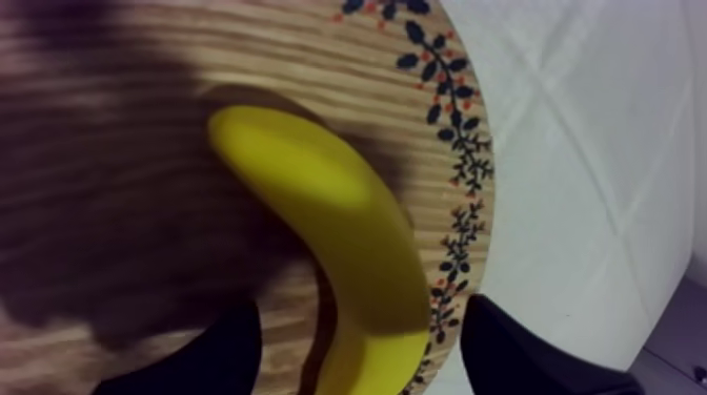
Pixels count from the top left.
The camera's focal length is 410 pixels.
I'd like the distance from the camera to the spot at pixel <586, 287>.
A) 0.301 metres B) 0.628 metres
A)
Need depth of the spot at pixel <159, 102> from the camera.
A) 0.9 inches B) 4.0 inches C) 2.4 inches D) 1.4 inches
B)
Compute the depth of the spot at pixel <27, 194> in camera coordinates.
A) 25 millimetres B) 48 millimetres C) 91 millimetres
C)
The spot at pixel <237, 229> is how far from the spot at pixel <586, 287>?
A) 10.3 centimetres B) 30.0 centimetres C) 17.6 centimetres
B)
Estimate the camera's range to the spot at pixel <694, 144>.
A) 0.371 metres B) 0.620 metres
A)
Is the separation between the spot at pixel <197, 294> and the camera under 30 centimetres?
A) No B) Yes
B)
